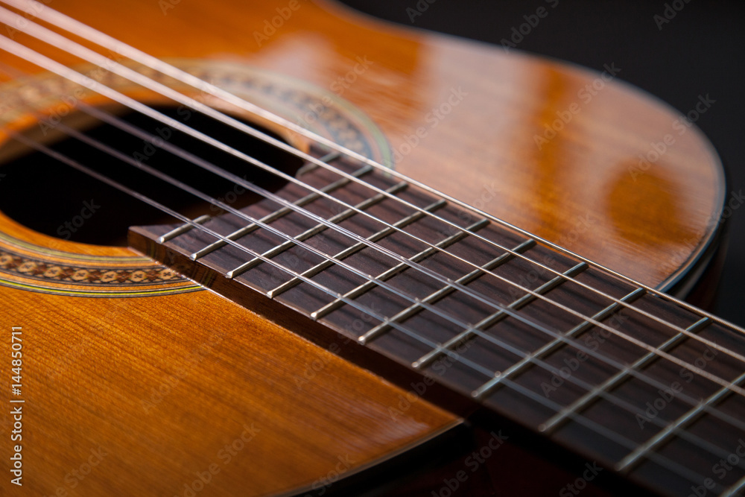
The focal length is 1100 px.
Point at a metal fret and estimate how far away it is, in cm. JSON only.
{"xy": [314, 232], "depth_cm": 28.3}
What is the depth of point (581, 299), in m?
0.26
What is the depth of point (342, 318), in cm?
25.8
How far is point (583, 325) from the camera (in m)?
0.26
